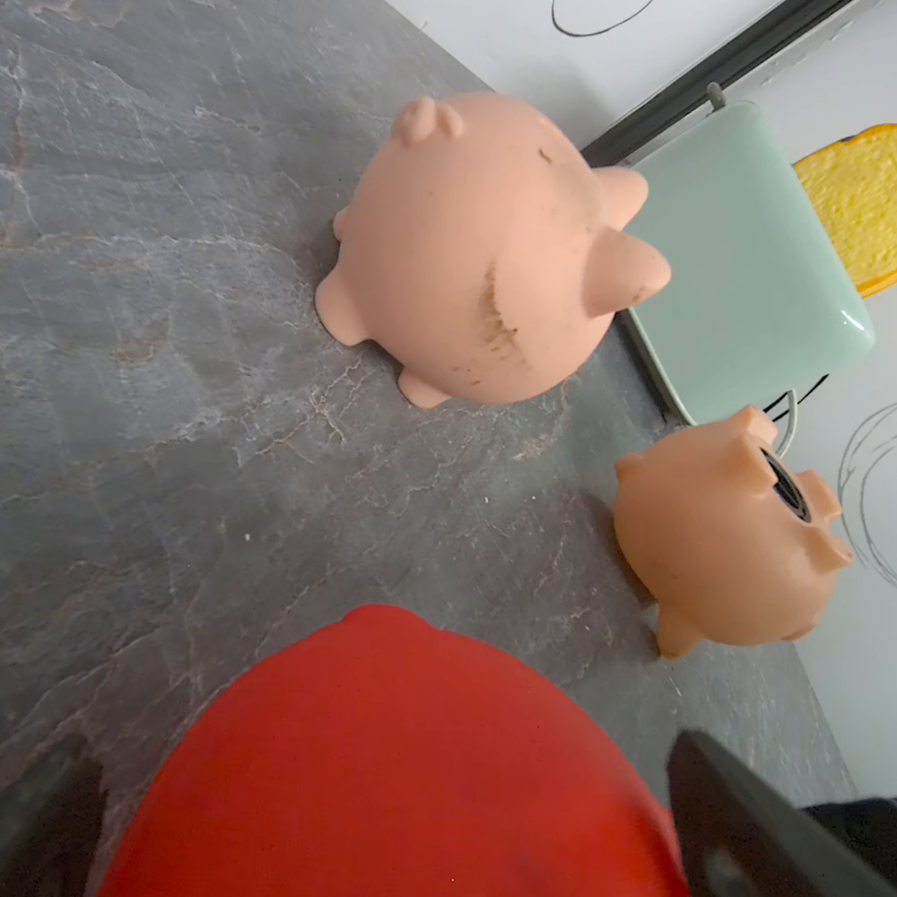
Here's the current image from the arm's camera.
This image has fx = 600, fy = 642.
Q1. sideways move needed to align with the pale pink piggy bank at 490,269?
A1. 37 millimeters to the right

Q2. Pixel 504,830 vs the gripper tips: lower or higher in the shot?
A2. lower

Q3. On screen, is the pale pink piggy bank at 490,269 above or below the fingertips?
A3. above

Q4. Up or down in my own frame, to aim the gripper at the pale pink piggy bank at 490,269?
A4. up

